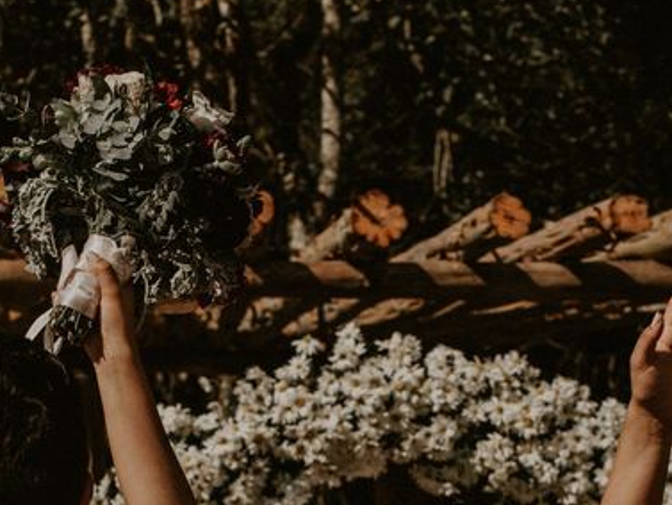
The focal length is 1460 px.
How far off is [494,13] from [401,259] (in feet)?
13.3

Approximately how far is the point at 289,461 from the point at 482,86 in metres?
4.66

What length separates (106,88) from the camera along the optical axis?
282 centimetres

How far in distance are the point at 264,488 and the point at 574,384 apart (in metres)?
1.29

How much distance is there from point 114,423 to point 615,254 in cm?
439

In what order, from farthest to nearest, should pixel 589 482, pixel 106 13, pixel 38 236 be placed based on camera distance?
pixel 106 13
pixel 589 482
pixel 38 236

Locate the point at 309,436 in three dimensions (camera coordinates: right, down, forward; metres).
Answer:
(-0.10, 0.68, 5.41)

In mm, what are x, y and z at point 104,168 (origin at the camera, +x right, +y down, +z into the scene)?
(-425, -154, 2674)

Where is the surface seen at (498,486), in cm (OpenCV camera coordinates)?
(61, 88, 549)

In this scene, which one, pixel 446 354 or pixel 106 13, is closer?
pixel 446 354

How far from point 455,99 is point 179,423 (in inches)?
187

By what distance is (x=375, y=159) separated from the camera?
10371mm

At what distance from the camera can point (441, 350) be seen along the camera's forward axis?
5681 millimetres

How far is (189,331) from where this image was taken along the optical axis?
625cm

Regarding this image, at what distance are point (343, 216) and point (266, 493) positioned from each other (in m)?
1.11

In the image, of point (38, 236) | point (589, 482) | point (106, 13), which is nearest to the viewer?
point (38, 236)

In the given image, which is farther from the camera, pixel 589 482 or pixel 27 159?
pixel 589 482

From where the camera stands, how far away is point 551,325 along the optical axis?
6.95 meters

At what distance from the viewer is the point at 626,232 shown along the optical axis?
5837 mm

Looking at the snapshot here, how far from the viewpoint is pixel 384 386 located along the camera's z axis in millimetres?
5419

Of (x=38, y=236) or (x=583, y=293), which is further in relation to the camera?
(x=583, y=293)

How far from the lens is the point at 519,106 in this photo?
9.70m

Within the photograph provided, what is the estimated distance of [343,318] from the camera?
253 inches
